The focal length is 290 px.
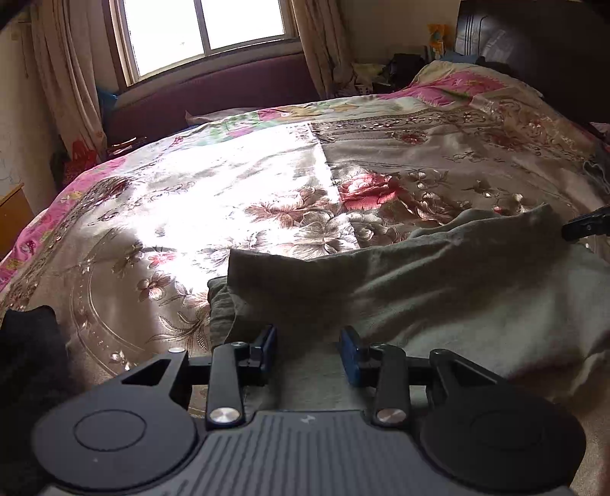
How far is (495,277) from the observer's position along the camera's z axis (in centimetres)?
18.2

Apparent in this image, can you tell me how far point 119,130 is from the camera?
1.622 meters

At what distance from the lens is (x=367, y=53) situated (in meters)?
1.694

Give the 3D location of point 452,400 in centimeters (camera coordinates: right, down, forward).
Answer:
(3.8, 3.5, 6.1)

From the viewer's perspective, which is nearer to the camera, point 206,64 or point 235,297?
point 235,297

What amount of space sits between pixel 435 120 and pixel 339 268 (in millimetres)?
655

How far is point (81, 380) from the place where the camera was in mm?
176

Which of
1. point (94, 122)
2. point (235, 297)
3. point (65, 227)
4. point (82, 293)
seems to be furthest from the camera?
point (94, 122)

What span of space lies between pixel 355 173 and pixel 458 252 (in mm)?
264

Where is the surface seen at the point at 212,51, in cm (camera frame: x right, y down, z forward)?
(-74.9, -168.6, 167.3)

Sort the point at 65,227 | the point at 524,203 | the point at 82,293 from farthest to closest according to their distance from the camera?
1. the point at 65,227
2. the point at 524,203
3. the point at 82,293

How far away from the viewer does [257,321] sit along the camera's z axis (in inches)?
6.31

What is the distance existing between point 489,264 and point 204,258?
268mm

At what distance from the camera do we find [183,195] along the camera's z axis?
1.447ft

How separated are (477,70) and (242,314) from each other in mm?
1185

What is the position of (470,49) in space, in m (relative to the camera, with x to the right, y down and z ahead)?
(0.821, -1.092, 0.933)

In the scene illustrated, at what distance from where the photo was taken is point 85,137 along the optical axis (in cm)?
145.8

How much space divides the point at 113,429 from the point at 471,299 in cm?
20.3

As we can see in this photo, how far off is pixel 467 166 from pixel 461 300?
363 millimetres

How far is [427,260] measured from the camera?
0.182 metres

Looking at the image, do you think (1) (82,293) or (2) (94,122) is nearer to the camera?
(1) (82,293)

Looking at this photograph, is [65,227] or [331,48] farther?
[331,48]

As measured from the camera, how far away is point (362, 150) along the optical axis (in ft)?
1.616
